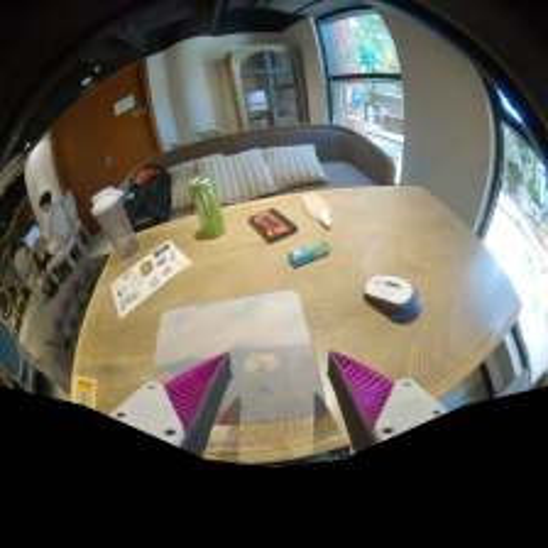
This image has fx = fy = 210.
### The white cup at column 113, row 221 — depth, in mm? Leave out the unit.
416

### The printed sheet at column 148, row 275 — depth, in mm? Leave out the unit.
423

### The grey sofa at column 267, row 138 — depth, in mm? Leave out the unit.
1223

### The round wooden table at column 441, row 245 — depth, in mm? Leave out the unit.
374

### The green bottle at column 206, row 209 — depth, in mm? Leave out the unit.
437

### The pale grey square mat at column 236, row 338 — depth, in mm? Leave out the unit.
297

